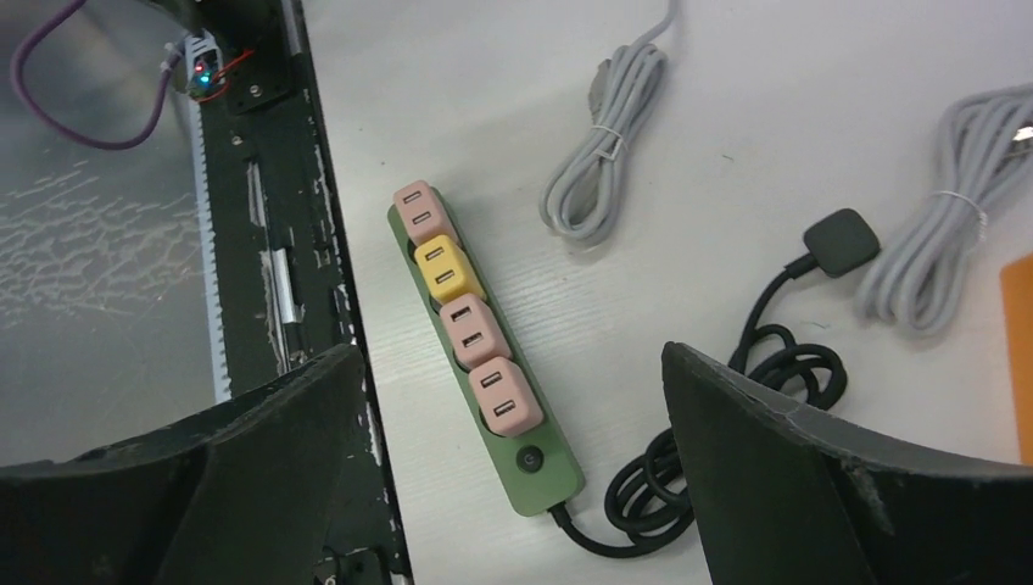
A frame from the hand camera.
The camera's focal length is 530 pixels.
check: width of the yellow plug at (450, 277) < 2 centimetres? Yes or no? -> no
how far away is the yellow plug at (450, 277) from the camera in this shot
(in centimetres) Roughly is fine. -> 33 centimetres
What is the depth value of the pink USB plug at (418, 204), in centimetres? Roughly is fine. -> 35 centimetres
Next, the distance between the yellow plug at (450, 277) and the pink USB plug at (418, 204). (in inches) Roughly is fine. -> 2 inches
